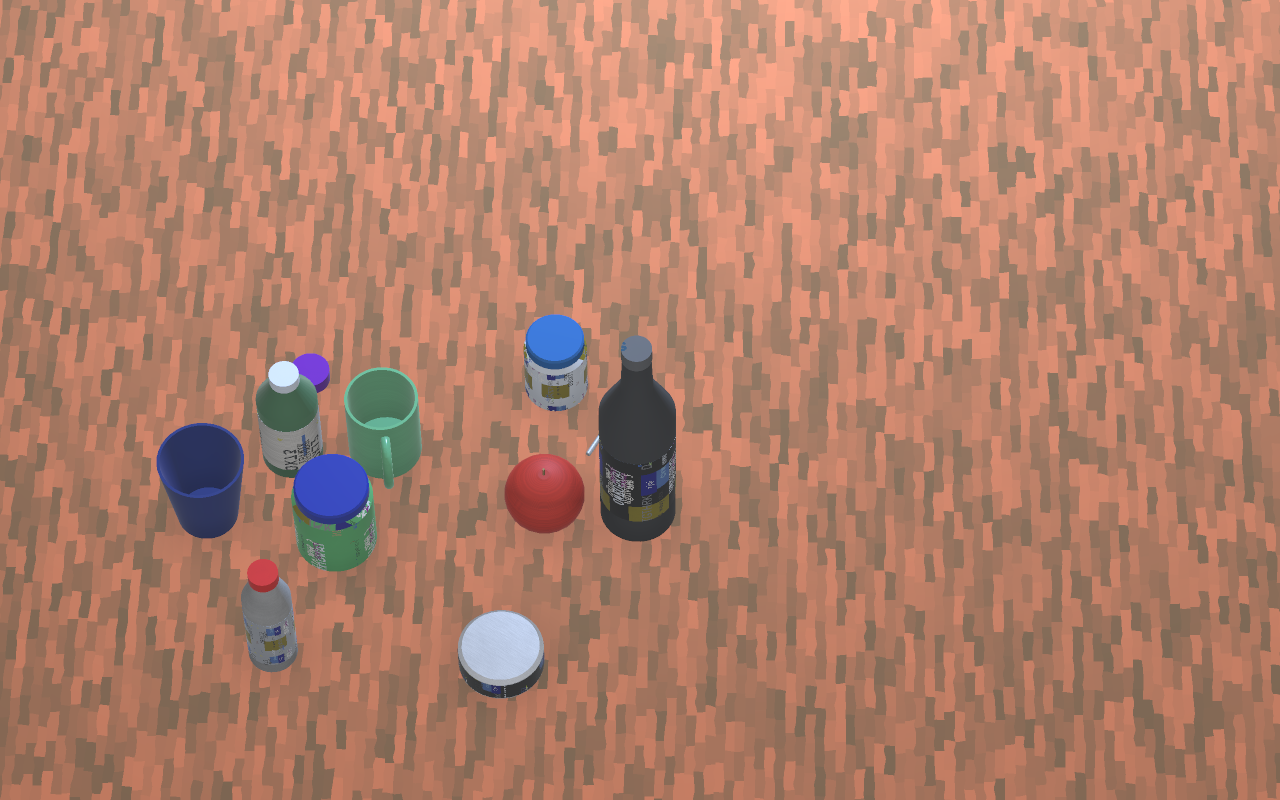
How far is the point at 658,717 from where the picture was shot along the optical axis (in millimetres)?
4952

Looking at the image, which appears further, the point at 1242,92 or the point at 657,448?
the point at 1242,92

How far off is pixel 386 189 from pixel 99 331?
1.118 feet

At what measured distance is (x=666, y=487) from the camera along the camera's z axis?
4.994 meters

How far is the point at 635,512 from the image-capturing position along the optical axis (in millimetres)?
5010

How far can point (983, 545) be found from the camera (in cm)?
505.5

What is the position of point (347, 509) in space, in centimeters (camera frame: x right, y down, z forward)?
(-28.8, 10.8, 495.6)

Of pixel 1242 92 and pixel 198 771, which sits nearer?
pixel 198 771

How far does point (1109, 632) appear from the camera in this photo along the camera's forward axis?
500.1 centimetres

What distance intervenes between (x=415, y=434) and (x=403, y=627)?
0.200 meters

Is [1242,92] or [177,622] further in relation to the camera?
[1242,92]

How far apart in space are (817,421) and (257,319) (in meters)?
0.590

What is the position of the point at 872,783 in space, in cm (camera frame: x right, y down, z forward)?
(22.7, 37.4, 491.3)

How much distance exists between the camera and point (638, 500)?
4990 mm

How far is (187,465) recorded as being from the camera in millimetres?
5054

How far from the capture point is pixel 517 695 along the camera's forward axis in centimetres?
496.1

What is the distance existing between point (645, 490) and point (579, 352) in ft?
0.588
